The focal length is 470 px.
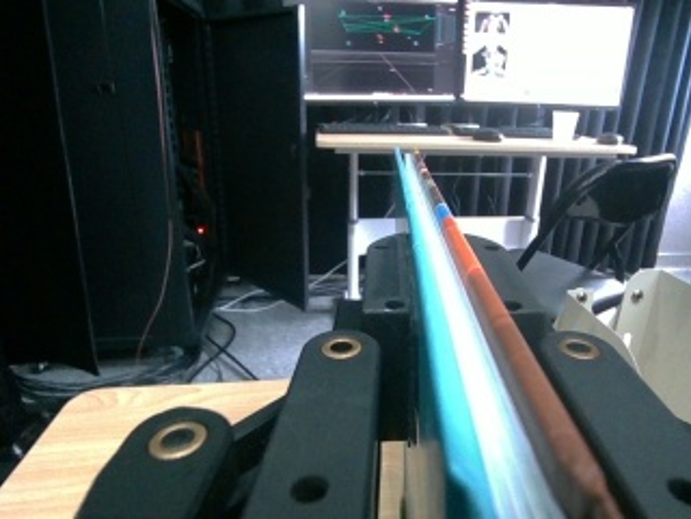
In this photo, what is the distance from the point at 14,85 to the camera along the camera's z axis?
1140mm

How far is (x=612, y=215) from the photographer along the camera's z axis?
39.21 inches

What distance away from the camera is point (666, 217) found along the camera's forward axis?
217.3 cm

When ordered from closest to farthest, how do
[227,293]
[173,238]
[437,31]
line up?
[173,238] → [437,31] → [227,293]

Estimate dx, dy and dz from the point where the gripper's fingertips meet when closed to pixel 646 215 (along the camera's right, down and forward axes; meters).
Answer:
(0.686, -0.112, 0.924)

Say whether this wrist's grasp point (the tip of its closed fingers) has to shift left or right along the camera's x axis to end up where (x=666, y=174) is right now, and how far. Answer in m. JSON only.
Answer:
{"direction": "right", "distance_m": 0.687}

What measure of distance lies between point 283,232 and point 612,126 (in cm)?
150.5

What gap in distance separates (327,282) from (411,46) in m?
1.011

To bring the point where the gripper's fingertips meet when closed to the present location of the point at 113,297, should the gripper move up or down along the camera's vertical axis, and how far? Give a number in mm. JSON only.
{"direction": "down", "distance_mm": 107}

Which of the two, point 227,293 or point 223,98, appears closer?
point 223,98

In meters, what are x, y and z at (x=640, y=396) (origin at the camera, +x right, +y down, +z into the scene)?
(0.039, 0.018, 0.058)

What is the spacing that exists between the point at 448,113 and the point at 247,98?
0.762 m

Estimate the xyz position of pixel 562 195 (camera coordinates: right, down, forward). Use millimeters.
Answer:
(434, -127, 900)

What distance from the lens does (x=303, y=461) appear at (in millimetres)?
53

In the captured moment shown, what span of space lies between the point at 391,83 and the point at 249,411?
1529mm

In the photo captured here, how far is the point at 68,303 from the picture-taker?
1297 millimetres

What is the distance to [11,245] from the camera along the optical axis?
1.254 m

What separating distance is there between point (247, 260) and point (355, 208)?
51.7cm

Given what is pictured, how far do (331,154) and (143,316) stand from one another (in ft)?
2.985

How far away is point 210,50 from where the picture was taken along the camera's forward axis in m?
1.814

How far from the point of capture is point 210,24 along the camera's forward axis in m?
1.780

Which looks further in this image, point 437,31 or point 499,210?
point 499,210

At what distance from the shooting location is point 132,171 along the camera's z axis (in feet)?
4.454

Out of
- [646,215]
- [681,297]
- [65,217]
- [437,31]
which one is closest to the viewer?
[681,297]

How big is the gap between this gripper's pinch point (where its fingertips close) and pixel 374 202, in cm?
187.0

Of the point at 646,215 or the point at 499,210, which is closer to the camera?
the point at 646,215

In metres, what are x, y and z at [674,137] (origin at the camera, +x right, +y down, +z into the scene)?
(1.512, -0.562, 2.013)
